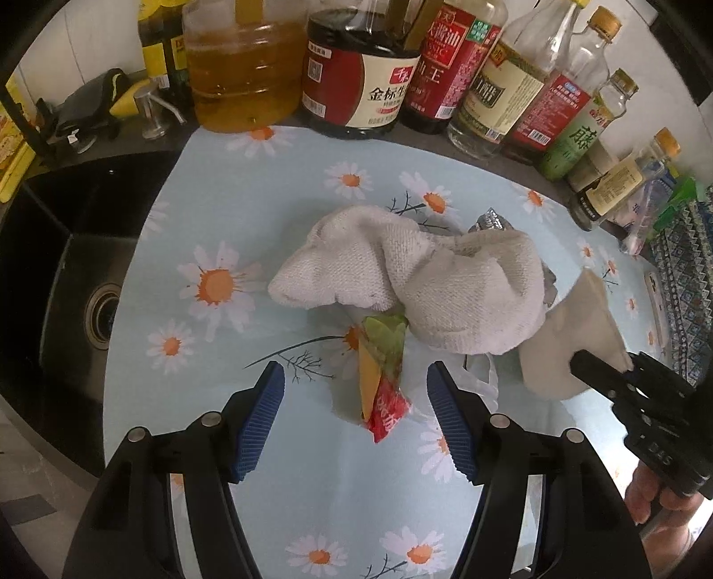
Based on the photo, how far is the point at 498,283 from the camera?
0.372 feet

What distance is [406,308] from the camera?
135mm

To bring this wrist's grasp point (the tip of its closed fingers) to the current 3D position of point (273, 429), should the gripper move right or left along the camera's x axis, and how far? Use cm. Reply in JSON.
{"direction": "left", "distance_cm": 5.2}

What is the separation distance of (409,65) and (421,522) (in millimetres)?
348

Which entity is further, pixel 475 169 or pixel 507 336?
pixel 475 169

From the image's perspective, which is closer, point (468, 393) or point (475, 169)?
point (468, 393)

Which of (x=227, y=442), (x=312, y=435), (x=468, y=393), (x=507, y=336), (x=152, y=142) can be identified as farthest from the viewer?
(x=152, y=142)

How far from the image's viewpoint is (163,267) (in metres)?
0.164

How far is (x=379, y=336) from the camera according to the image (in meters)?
0.136

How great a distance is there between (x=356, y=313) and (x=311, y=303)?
0.154 feet

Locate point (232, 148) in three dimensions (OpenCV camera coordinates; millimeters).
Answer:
(-115, -137, 206)

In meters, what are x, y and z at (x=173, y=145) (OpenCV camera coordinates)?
(-0.185, -0.153, 0.198)

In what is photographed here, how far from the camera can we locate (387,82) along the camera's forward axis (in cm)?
17.0

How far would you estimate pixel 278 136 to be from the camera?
0.716 feet

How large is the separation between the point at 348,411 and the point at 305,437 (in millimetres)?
32

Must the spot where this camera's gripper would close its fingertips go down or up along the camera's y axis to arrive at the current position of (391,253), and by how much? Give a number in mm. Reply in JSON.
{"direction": "up", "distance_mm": 56}

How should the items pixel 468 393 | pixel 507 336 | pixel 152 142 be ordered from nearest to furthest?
pixel 468 393, pixel 507 336, pixel 152 142

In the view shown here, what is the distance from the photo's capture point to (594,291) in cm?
12.5

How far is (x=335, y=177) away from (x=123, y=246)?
1.304 ft

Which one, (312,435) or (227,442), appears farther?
(312,435)

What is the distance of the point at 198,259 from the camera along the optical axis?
0.172 m

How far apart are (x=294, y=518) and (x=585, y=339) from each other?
21.9 centimetres

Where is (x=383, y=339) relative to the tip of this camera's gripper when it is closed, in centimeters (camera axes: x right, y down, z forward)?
(1.3, -1.4, 0.4)

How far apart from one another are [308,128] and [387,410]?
0.818 feet

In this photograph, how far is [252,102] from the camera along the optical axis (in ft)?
0.625

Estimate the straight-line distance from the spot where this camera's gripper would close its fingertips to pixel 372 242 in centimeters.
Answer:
6.5

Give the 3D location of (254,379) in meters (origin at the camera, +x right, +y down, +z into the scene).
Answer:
(-0.064, 0.051, 0.158)
